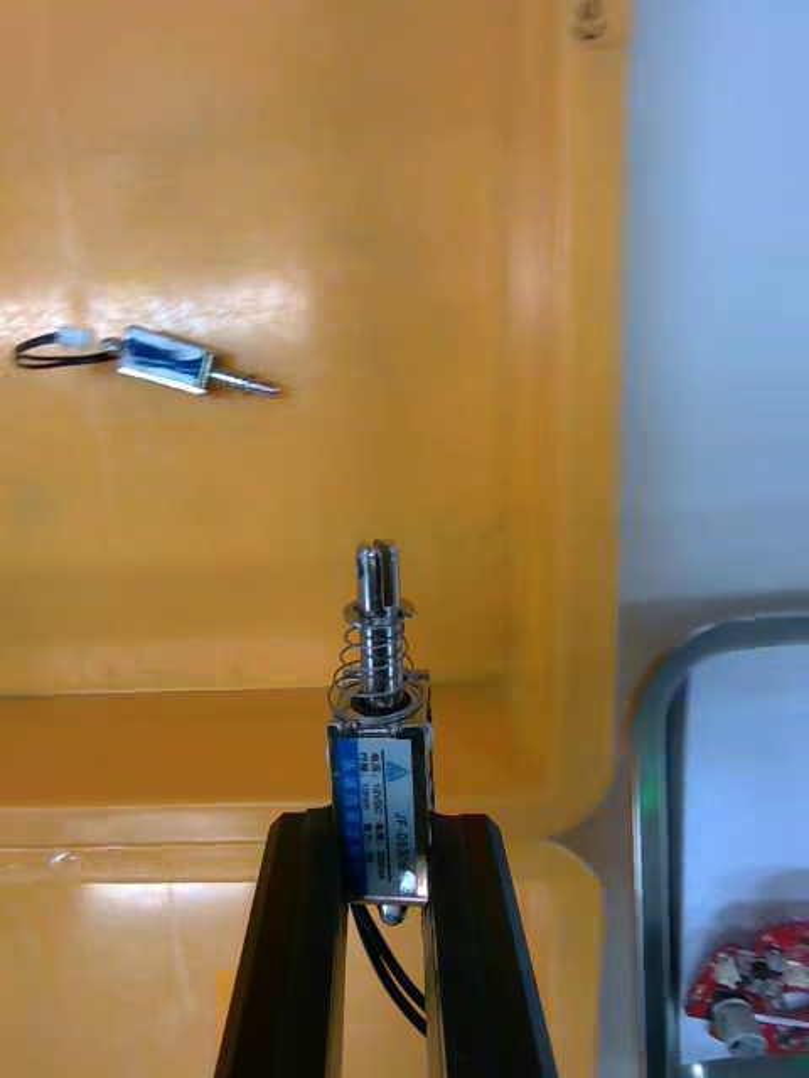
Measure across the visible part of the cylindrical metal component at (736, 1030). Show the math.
Physical size ≈ 1.6 cm
Endpoints: (721, 1037), (755, 1022)
Size in the image = √((755 - 721)² + (1037 - 1022)²) = 37 px
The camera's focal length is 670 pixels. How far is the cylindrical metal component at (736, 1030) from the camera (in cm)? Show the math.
Distance = focal length · physical size / size in the image = 670 · 1.6 / 37 = 29.0 cm
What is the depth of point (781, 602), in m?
0.252
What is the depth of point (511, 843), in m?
0.203
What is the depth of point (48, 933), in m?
0.295
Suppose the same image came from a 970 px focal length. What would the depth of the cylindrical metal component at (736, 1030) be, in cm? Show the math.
Distance = focal length · physical size / size in the image = 970 · 1.6 / 37 = 41.9 cm
